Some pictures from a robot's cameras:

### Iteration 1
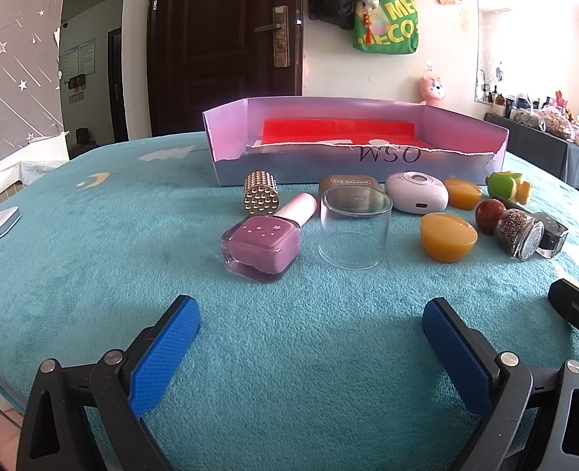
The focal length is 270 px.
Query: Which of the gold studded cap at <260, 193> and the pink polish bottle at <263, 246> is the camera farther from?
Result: gold studded cap
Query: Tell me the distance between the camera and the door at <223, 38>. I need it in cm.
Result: 88.7
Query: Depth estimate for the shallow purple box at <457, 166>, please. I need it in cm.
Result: 22.4
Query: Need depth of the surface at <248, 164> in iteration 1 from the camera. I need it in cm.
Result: 22.1
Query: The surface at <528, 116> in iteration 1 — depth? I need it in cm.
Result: 91.5

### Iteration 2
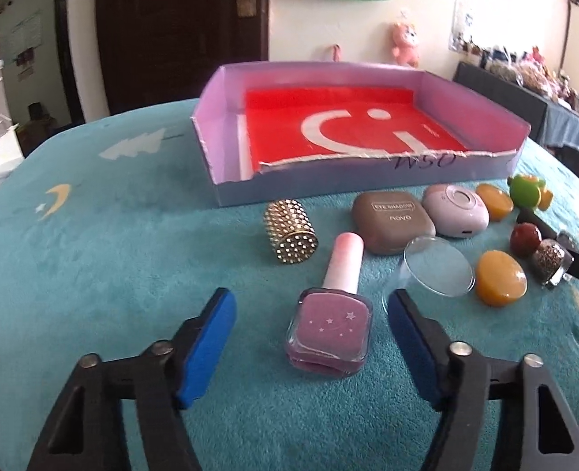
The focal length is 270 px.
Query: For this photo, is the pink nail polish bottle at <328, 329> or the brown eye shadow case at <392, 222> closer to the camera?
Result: pink nail polish bottle
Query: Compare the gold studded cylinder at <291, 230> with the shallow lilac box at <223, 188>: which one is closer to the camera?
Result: gold studded cylinder
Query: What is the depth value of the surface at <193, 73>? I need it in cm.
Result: 87.0
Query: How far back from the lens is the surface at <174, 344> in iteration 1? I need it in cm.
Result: 8.7

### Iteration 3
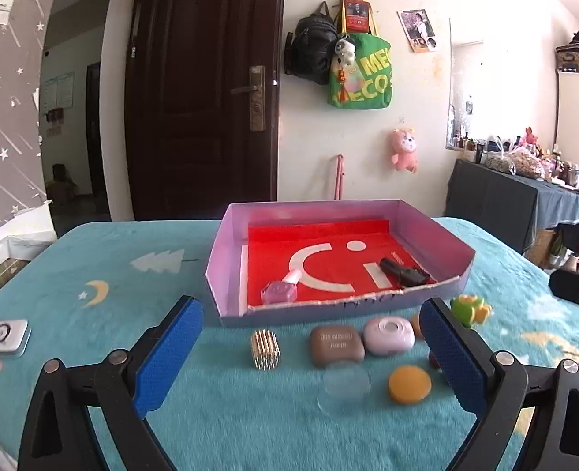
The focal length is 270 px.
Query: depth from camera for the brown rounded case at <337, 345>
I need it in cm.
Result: 23.2
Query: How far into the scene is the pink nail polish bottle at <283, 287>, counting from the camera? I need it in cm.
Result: 30.5

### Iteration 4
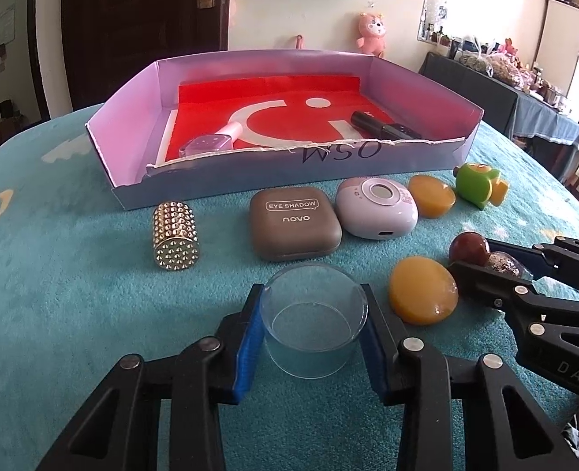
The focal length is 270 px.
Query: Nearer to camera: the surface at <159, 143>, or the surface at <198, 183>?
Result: surface at <198, 183>
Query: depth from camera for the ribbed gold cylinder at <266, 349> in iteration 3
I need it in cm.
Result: 22.3

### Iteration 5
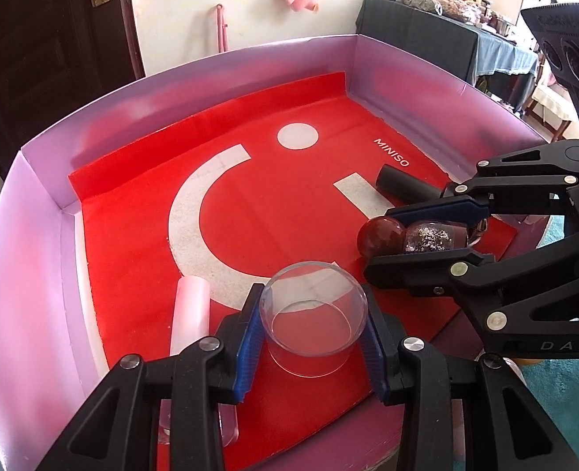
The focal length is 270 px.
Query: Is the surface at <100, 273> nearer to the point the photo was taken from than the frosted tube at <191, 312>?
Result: no
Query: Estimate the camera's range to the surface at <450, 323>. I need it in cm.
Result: 11.8
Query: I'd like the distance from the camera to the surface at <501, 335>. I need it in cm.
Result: 6.0
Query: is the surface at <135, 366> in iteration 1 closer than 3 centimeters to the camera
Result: no
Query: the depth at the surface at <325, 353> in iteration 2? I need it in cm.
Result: 10.1
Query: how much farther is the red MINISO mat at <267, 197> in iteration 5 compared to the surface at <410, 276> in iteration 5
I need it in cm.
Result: 6.2
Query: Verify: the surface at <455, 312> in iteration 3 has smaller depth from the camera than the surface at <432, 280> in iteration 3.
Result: yes
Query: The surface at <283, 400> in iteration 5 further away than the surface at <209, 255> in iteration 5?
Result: no
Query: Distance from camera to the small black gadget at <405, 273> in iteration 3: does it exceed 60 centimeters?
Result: no
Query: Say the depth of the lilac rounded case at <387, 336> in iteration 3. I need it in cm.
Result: 23.1
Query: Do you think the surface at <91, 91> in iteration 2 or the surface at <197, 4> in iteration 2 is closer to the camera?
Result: surface at <197, 4> in iteration 2
